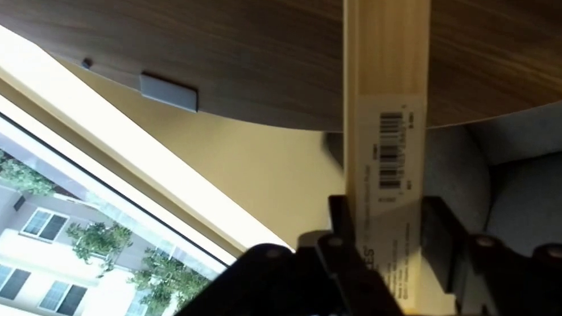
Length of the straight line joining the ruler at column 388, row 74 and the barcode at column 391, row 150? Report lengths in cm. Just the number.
2.7
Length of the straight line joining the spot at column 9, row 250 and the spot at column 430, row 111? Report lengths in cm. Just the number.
506.4
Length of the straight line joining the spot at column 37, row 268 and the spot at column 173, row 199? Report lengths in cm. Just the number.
428.3
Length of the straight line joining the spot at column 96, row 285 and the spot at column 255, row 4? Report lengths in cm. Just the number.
487.1
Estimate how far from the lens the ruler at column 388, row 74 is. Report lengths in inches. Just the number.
5.8
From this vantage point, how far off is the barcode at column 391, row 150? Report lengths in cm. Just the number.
15.3
